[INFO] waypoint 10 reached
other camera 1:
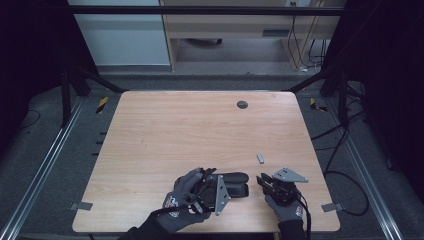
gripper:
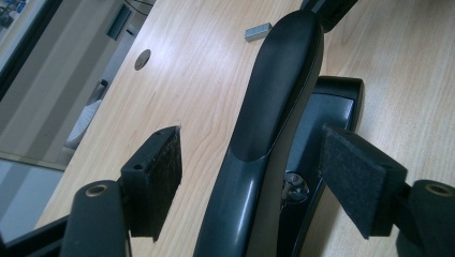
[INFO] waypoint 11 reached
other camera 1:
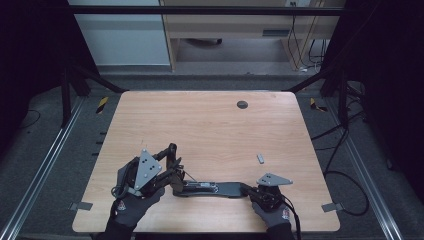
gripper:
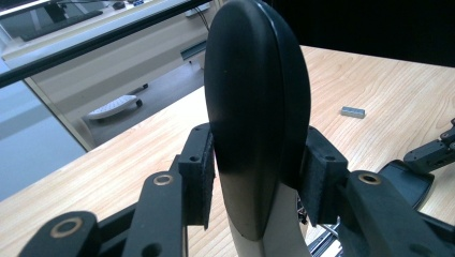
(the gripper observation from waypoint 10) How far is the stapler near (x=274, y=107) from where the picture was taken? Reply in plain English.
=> Maybe 125 mm.
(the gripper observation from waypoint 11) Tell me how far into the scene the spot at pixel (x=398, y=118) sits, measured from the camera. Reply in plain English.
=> That's 361 mm.
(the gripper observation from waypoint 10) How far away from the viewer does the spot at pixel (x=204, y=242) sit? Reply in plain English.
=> Estimated at 130 mm.
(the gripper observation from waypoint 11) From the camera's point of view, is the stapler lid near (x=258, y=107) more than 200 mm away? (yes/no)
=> no
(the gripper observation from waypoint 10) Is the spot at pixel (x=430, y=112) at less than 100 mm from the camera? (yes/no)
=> no
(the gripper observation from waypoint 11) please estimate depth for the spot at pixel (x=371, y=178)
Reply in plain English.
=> Its depth is about 67 mm.
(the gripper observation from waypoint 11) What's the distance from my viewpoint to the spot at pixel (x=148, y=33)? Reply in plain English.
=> About 1388 mm.
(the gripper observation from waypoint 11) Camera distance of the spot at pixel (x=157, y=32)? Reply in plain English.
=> Its depth is about 1418 mm.
